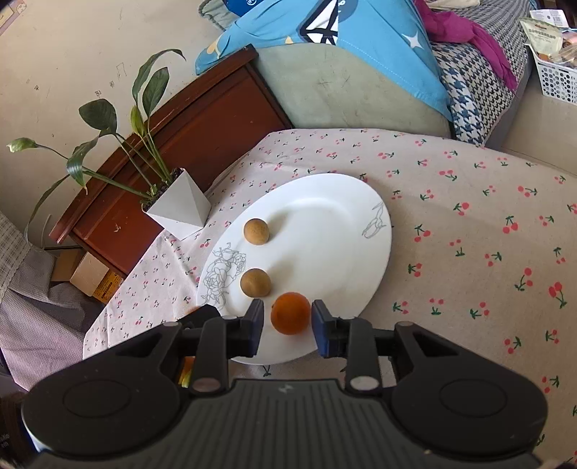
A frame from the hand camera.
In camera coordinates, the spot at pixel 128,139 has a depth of 34.9 cm.
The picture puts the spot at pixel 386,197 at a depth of 23.2 cm.
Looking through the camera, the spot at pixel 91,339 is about 37.9 cm away.
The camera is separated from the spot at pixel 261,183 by 38.2 cm.
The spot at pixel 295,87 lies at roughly 41.5 cm from the camera.
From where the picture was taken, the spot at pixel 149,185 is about 37.5 cm away.
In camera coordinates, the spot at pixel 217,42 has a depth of 45.7 cm.
